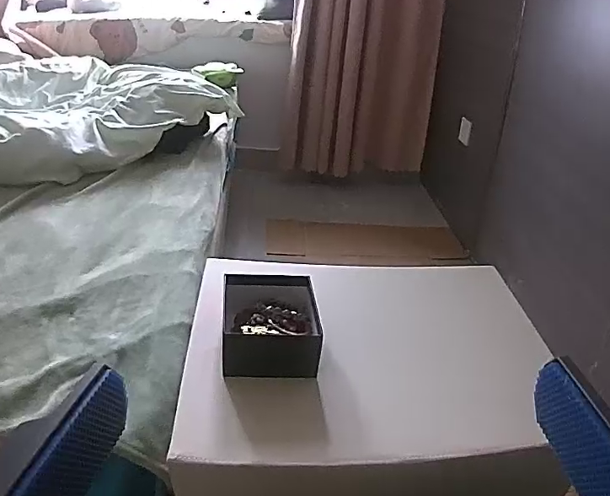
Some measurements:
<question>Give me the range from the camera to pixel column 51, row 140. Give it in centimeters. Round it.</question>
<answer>93 centimeters</answer>
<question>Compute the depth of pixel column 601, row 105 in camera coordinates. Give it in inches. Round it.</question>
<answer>38 inches</answer>
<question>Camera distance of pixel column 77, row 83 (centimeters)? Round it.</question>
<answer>139 centimeters</answer>
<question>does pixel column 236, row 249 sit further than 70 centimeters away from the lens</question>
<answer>Yes</answer>
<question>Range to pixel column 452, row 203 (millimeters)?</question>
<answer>1905 millimeters</answer>
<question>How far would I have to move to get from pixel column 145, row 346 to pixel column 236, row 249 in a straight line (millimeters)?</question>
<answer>1106 millimeters</answer>
